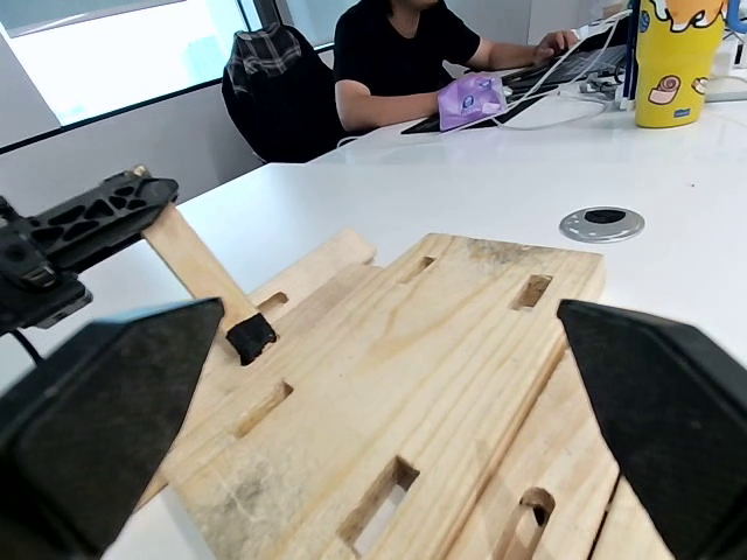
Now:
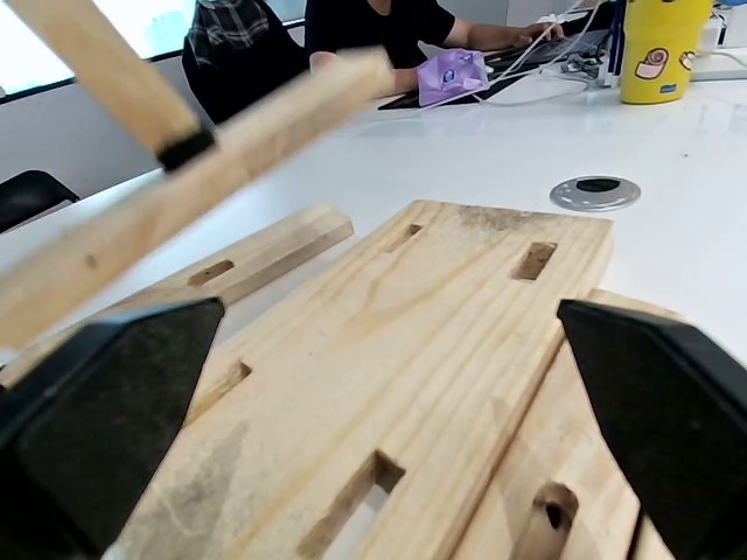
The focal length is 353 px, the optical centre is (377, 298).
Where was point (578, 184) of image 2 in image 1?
[586, 215]
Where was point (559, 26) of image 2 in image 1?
[580, 45]
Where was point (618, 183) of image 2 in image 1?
[623, 214]
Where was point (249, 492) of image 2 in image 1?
[297, 487]
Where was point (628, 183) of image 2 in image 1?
[633, 214]
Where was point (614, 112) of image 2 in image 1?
[629, 137]
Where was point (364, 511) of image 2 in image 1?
[388, 505]
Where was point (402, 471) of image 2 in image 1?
[417, 473]
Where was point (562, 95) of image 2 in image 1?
[578, 118]
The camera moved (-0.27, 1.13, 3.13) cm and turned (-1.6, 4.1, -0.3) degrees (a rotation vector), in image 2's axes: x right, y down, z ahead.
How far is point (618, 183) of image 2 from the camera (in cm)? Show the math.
Match in image 1: (623, 214)
Lens distortion: small
Without the rotation = (623, 214) rotated by (1.6, -4.1, 0.3) degrees = (589, 209)
Parallax in x = 589 - 618 = -29 px
Pixels from centre = 589 - 377 = 212 px
Depth = (focal length · move right - pixels from centre · move ahead) / parallax = (353 · (-0.27) - 212 · 3.13) / (-29) = (-95.31 - 663.56) / (-29) = -758.87 / (-29) = 26.2 cm
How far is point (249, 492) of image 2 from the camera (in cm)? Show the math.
Match in image 1: (297, 487)
Lens distortion: small
Without the rotation = (297, 487) rotated by (1.6, -4.1, 0.3) degrees = (270, 477)
Parallax in x = 270 - 249 = 21 px
Pixels from centre = 270 - 377 = -107 px
Depth = (focal length · move right - pixels from centre · move ahead) / parallax = (353 · (-0.27) - (-107) · 3.13) / 21 = (-95.31 - (-334.91)) / 21 = 239.6 / 21 = 11.4 cm
